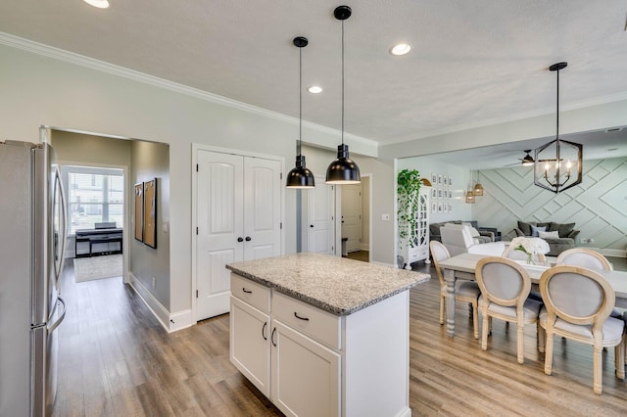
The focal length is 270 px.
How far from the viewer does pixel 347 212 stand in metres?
8.19

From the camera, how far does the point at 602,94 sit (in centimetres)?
323

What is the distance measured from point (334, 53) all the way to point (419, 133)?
3.18 m

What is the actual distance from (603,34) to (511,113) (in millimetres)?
1869

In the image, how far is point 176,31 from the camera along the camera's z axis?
2.10 m

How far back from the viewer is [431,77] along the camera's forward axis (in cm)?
285

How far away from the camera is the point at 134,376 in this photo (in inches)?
89.2

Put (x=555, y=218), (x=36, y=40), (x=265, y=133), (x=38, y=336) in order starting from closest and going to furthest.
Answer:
1. (x=38, y=336)
2. (x=36, y=40)
3. (x=265, y=133)
4. (x=555, y=218)

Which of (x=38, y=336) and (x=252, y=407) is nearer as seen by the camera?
(x=38, y=336)

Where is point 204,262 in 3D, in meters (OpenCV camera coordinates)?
(-1.33, 0.66, 3.30)

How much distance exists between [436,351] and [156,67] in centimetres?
390

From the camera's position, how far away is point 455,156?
22.9 feet

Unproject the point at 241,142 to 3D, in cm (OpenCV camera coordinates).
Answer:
(-96, -88, 362)

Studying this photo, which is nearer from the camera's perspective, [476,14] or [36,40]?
[476,14]

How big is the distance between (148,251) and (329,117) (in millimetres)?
3316

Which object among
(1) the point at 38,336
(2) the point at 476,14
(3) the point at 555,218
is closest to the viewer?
(1) the point at 38,336

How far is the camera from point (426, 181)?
693cm

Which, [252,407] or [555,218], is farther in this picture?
[555,218]

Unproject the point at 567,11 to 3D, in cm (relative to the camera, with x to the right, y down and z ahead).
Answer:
(174, -135, 185)

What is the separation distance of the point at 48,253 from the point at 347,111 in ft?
11.4

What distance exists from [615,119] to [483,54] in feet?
7.84

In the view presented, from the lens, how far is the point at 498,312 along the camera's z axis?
2.57 m

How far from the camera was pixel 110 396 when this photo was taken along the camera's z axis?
203 centimetres
